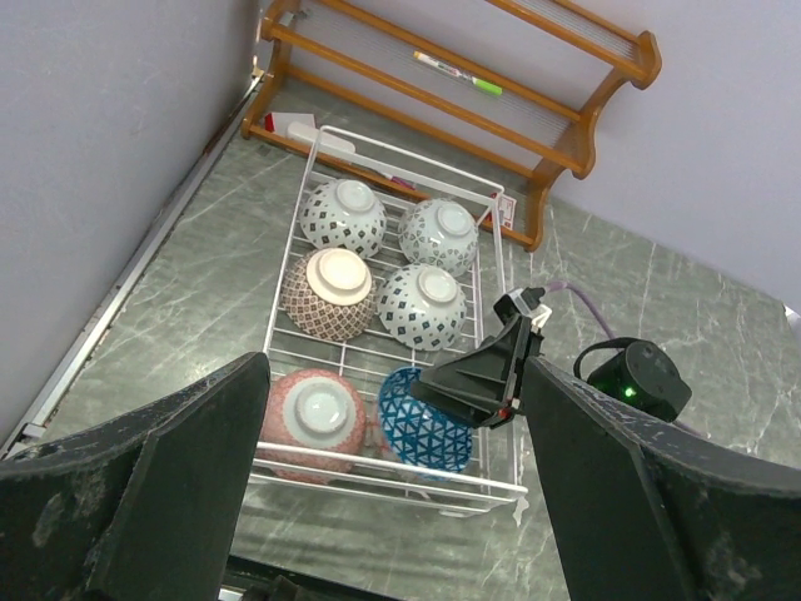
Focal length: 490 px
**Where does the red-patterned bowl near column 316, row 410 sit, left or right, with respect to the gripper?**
left

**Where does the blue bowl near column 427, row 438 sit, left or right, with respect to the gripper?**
right

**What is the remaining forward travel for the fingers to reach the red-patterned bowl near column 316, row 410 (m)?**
0.136m ahead.

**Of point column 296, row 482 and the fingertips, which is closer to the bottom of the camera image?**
Point column 296, row 482 is nearer the bottom of the camera image than the fingertips.

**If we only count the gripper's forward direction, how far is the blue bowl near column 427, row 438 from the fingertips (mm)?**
118mm from the fingertips.

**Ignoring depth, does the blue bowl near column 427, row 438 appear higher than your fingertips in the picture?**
No.

